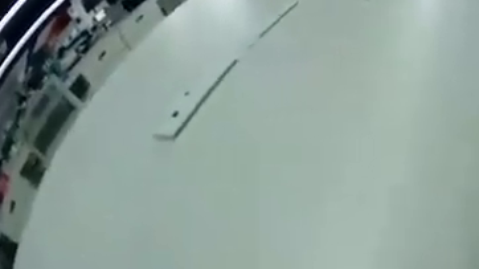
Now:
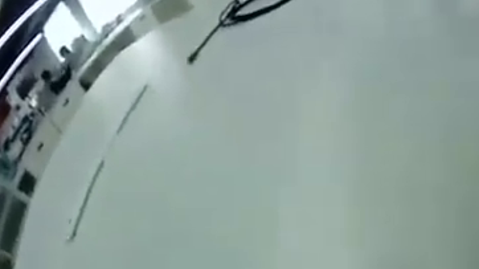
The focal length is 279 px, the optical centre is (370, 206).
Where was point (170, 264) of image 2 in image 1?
[380, 208]
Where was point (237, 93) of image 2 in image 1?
[441, 50]
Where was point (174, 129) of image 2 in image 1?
[355, 57]
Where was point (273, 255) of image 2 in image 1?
out of view
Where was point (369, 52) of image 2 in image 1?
out of view
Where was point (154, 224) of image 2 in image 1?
[344, 154]
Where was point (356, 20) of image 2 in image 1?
out of view
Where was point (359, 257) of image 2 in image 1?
out of view
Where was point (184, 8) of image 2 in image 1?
out of view
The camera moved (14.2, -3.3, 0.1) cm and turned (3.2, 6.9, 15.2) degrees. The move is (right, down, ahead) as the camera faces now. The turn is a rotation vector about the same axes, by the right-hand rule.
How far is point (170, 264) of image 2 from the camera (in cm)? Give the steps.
In image 1: (380, 208)
Lens distortion: too large to triangulate
Depth ~ 17.1 cm
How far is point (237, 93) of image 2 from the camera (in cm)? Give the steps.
In image 1: (441, 50)
Lens distortion: too large to triangulate
Depth ~ 25.6 cm
